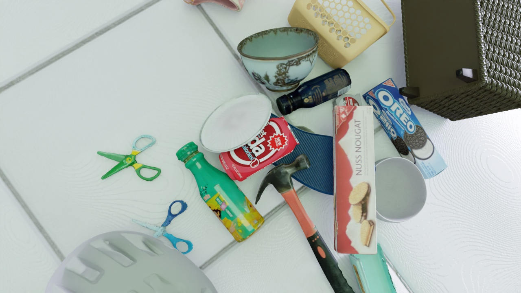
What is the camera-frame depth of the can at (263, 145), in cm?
70.6
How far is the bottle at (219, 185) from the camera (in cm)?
71.6
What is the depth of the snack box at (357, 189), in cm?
69.6
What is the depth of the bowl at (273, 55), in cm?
75.0
